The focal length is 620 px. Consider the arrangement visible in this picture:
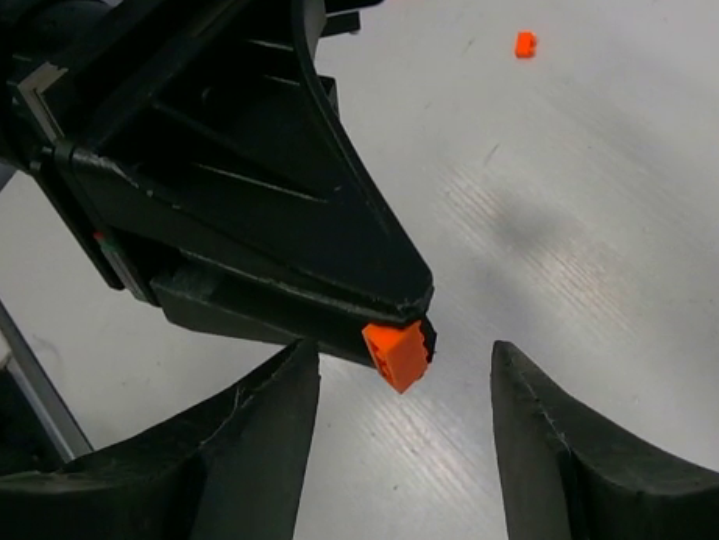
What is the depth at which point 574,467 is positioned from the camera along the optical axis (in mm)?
72

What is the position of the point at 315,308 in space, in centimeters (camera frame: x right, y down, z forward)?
(-1.1, 0.9, 15.4)

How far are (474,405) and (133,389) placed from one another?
0.28 meters

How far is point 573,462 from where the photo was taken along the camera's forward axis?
7.4cm

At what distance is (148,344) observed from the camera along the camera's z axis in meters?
0.51

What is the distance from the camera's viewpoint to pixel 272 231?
146 millimetres

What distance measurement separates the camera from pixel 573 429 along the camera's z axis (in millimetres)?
87

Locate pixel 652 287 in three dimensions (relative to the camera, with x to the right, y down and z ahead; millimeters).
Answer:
(177, 11, 354)

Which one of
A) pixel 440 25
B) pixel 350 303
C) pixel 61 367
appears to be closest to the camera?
pixel 350 303

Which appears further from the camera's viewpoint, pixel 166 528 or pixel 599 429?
pixel 599 429

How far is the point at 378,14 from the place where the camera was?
19.00 inches

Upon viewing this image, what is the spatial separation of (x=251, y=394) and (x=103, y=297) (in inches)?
18.84

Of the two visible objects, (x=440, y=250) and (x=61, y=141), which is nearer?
(x=61, y=141)

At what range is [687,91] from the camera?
36.9cm

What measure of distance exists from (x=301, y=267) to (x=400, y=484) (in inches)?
11.62

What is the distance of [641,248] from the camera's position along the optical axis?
36.1 cm

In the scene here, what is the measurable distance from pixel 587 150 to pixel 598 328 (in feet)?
0.38

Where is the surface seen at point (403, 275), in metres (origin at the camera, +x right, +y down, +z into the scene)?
(0.010, 0.001, 0.139)

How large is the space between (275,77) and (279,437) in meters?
0.11

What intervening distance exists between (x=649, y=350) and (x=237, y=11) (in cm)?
29.5

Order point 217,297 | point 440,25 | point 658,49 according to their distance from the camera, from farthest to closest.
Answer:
point 440,25, point 658,49, point 217,297

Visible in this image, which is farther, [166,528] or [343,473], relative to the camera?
[343,473]

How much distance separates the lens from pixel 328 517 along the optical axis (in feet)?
1.36
